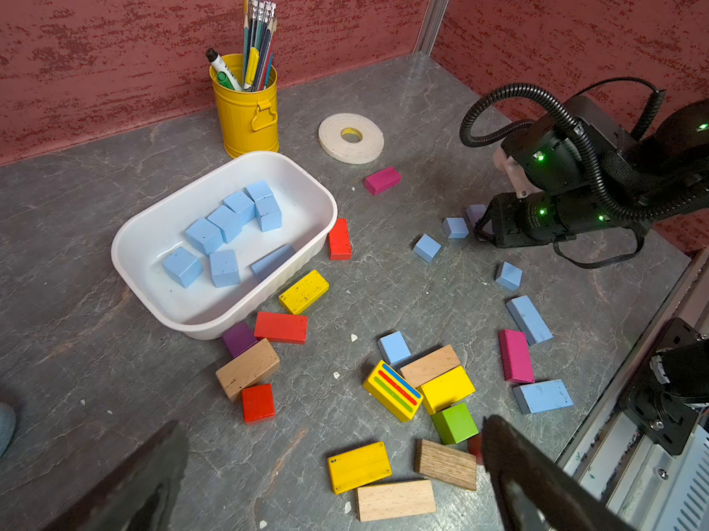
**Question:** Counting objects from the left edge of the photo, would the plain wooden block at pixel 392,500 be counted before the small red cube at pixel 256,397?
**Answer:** No

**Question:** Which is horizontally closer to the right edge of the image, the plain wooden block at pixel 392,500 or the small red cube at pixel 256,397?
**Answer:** The plain wooden block

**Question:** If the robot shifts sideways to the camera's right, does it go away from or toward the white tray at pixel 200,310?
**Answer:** Away from

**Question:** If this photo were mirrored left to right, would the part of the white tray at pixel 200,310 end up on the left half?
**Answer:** No

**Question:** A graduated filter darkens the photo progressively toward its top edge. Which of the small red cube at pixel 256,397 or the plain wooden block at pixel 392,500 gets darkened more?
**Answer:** The small red cube

